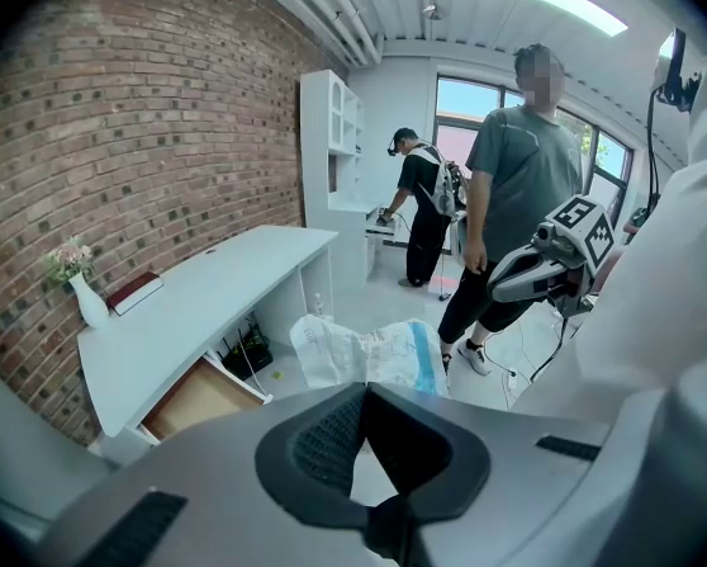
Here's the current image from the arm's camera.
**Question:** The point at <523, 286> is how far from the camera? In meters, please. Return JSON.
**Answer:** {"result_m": 0.188}

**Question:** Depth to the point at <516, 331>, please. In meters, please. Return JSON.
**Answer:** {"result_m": 1.426}

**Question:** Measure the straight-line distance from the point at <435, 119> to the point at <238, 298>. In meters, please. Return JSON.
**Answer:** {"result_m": 3.569}

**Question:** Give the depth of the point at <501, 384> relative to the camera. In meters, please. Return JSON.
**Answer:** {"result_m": 1.009}

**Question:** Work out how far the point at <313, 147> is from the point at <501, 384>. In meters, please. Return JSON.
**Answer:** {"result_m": 2.530}

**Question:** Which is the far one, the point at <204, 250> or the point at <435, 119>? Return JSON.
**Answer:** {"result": "point at <435, 119>"}

